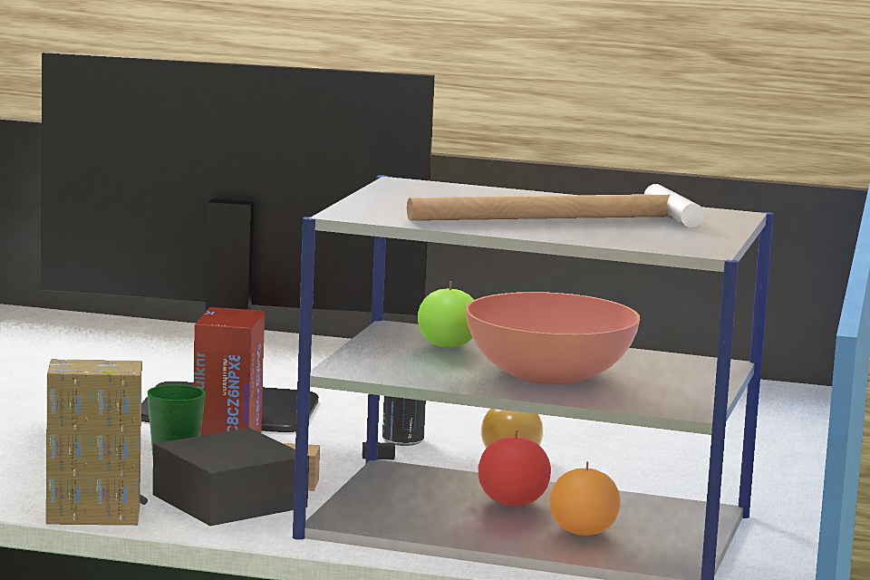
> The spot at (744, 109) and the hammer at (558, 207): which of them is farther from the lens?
the spot at (744, 109)
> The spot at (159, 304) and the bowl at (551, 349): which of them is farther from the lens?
the spot at (159, 304)
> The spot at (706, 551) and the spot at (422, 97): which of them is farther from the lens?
the spot at (422, 97)
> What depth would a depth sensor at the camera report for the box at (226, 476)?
2.60 m
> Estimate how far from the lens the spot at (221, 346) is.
2.83 m
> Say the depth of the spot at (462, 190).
2.69 m
